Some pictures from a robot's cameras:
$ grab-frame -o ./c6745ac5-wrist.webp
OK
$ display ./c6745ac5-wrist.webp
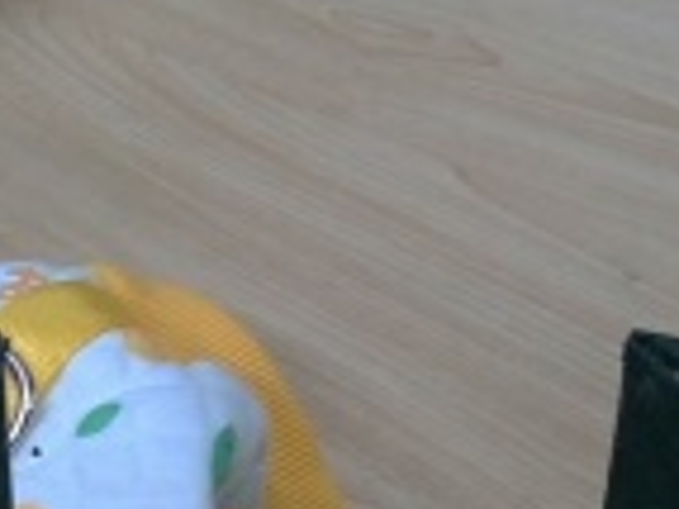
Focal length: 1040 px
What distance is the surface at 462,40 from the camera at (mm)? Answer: 335
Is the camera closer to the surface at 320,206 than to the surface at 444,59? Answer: Yes
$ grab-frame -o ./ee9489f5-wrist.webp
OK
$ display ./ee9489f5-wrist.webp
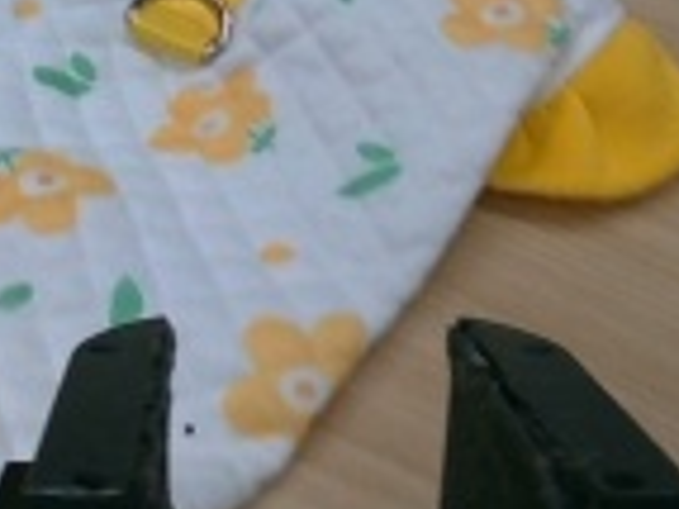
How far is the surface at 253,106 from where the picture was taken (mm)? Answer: 228
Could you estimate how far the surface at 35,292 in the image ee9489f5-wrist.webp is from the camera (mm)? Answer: 187
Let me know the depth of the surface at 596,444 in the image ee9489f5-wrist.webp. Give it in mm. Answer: 80
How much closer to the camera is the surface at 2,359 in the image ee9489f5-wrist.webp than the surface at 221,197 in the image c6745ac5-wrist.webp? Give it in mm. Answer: 110
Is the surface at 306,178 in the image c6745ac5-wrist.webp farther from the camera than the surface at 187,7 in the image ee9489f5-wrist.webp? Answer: Yes
